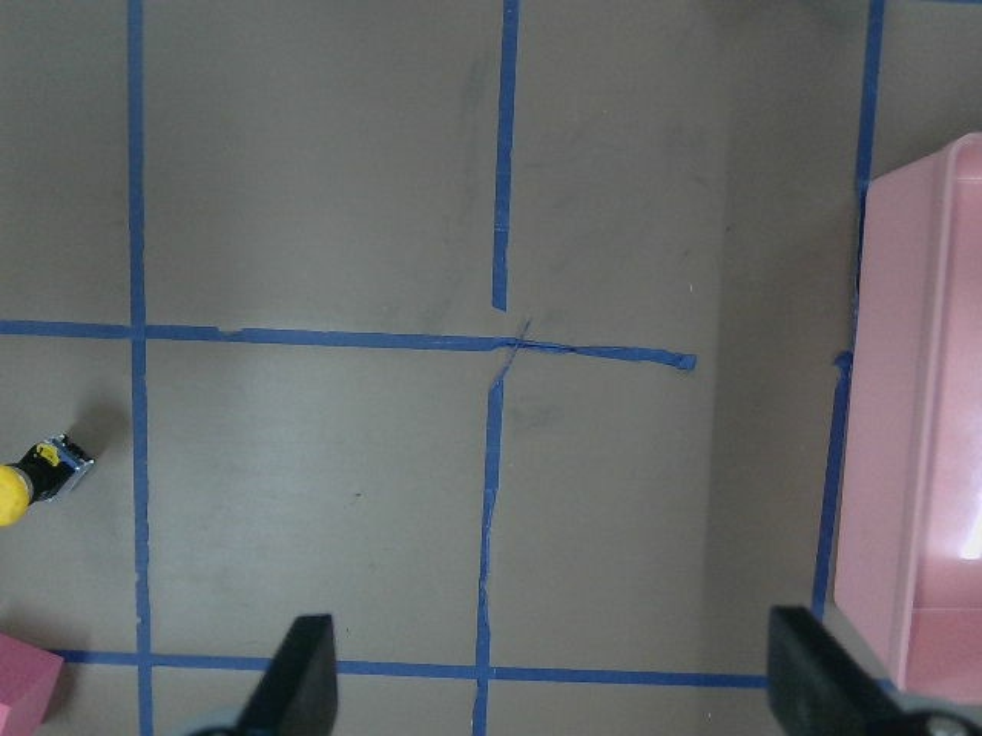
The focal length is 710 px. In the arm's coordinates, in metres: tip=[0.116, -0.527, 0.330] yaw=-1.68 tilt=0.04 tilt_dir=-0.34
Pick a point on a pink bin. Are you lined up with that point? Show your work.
Pink bin: pixel (909, 568)
Going straight down, the gripper lands at: (511, 425)
Offset right in the image ~ 0.219 m
Offset up in the image ~ -0.074 m
Image right, in the arm's axes = (cos(yaw), sin(yaw)) = (cos(-1.68), sin(-1.68)) = (-0.109, -0.994)
Image up, in the arm's axes = (-sin(yaw), cos(yaw)) = (0.994, -0.109)
Move = offset right * image right + offset up * image up = 0.219 * (-0.109, -0.994) + (-0.074) * (0.994, -0.109) = (-0.097, -0.210) m
New position = tip + move = (0.116, -0.527) + (-0.097, -0.210) = (0.019, -0.737) m
Length of the move = sqrt((-0.097)**2 + (-0.210)**2) = 0.231 m
Lined up (within 0.02 m)? 0.231 >= 0.02, so no
